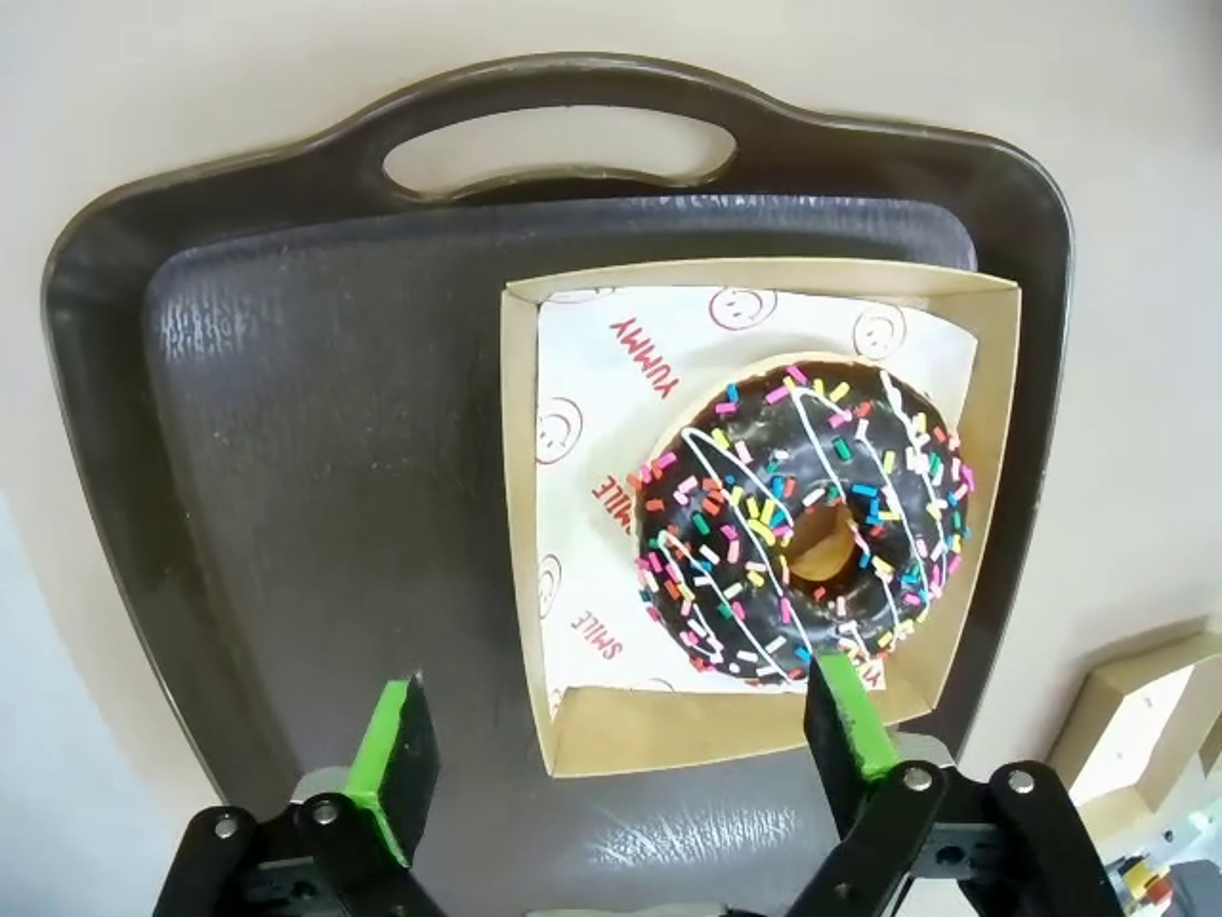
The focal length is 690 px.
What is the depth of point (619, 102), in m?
0.141
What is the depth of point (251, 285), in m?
0.169
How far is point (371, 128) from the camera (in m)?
0.139
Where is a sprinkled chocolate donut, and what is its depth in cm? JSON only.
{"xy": [808, 440], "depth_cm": 16.0}
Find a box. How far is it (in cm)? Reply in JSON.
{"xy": [604, 730], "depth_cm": 20.6}
